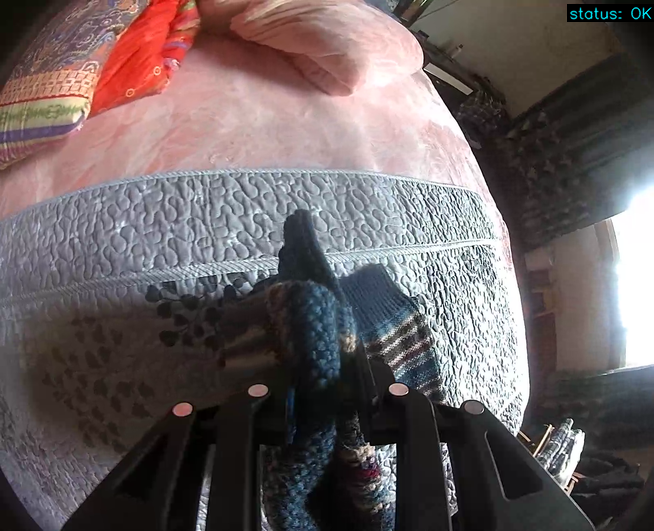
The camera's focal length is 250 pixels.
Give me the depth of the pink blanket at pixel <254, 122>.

36.9 centimeters

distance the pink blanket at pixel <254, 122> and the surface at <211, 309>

32.3 centimeters

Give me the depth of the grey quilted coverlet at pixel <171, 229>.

28.3 centimeters

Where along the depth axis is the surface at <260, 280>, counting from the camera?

32.2 centimeters

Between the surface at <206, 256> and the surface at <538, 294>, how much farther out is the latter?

115.4 centimeters

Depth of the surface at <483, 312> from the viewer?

50.7 centimeters

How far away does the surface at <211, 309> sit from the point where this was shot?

28.7 centimeters

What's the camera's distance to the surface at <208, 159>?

32.4 centimeters

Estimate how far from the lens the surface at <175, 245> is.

28.2 centimeters

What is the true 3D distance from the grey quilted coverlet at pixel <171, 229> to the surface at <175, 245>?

2.4 centimeters

